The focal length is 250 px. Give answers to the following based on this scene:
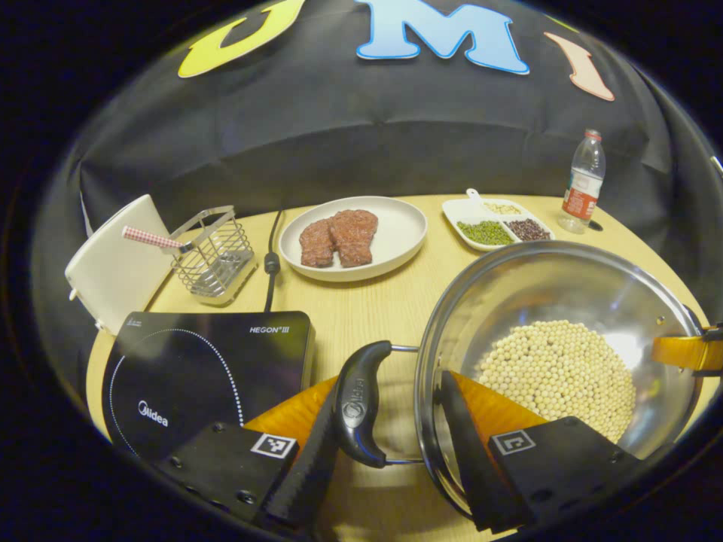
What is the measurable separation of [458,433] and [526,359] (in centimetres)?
13.1

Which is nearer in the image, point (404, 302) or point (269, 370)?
point (269, 370)

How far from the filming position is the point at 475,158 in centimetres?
38.1

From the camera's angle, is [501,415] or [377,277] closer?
[501,415]

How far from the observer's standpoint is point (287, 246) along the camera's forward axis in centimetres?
34.3

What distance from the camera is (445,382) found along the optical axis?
0.393 ft

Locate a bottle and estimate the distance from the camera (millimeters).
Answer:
(583, 184), 265 millimeters

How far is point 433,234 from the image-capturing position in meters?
0.345

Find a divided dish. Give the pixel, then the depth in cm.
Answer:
(495, 222), 32.4 cm

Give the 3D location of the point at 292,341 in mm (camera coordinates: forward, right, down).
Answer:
(167, -52, 59)

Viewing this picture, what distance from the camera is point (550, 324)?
17.4 centimetres

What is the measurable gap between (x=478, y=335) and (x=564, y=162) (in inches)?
21.27

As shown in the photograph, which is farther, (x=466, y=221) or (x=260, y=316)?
(x=466, y=221)

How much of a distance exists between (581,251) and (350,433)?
0.812ft

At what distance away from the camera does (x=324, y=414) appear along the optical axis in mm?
92

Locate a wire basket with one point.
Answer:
[212,252]

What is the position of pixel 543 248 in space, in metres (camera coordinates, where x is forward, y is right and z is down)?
(0.169, 0.160, -0.024)

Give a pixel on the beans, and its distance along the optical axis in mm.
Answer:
[559, 376], 133 mm

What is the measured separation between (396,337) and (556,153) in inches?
21.97

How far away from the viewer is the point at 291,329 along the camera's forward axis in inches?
6.94

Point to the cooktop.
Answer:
(201, 376)

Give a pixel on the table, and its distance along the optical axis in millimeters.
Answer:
(374,309), 254 millimeters

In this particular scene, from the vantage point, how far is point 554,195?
16.81 inches
